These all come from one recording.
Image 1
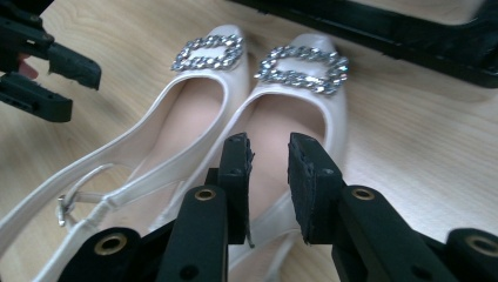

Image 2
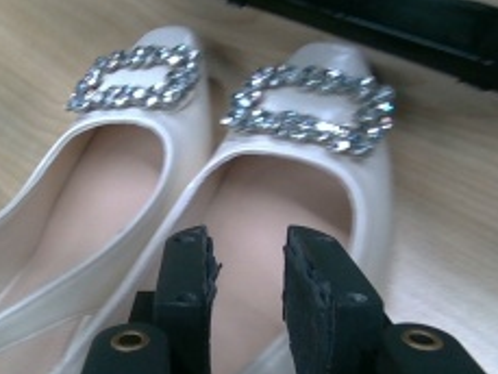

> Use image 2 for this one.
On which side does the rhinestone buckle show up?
Right
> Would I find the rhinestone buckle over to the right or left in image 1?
Right
